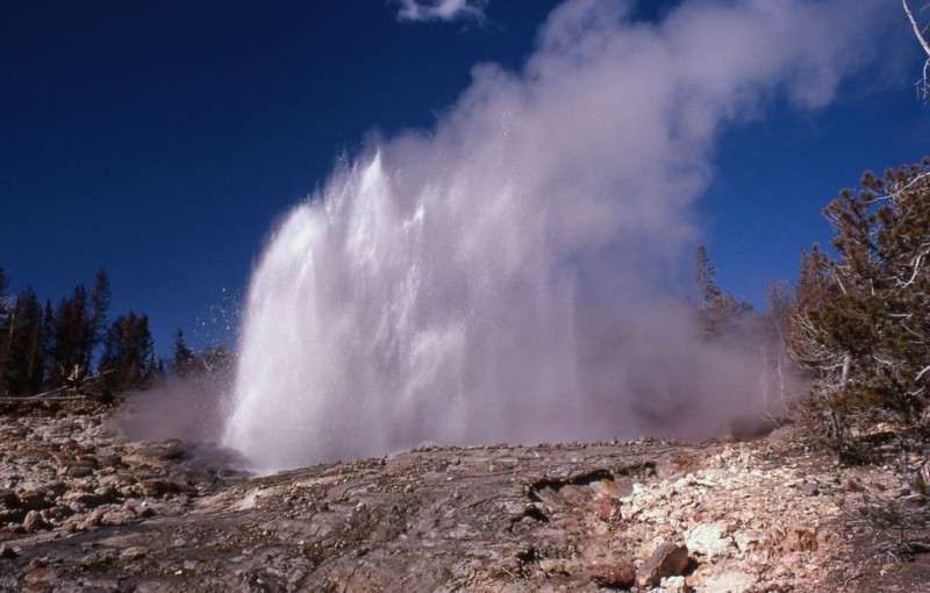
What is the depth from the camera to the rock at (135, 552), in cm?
775.0
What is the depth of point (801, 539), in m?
5.98
